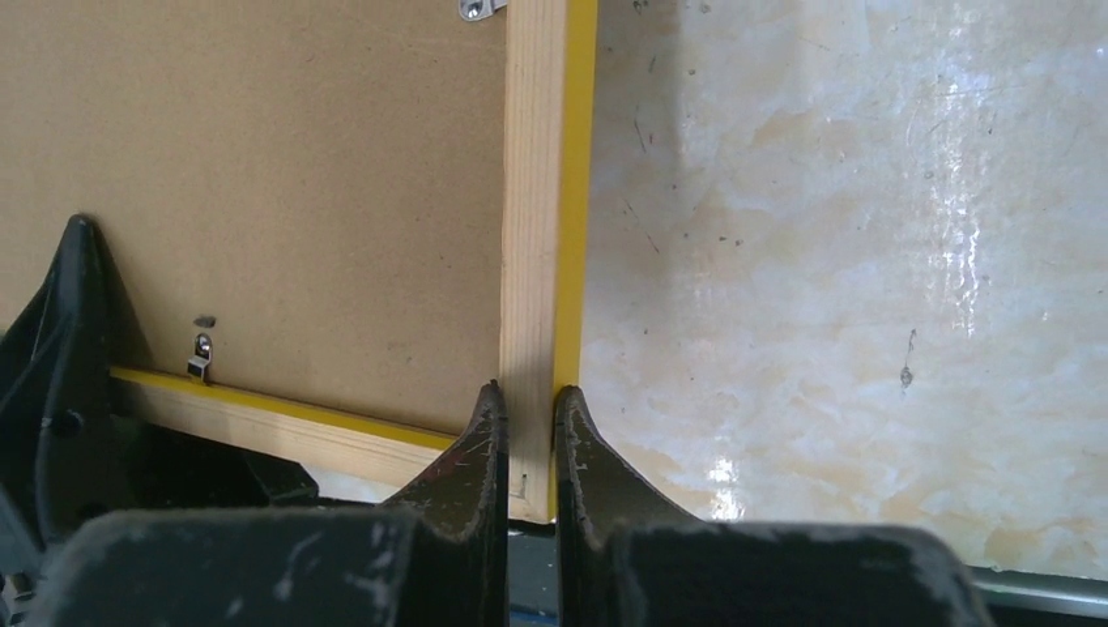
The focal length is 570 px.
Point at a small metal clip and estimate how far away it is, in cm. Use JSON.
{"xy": [201, 346], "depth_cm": 19.3}
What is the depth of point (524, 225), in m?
0.127
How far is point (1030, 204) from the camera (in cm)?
16.4
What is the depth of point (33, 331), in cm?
19.7
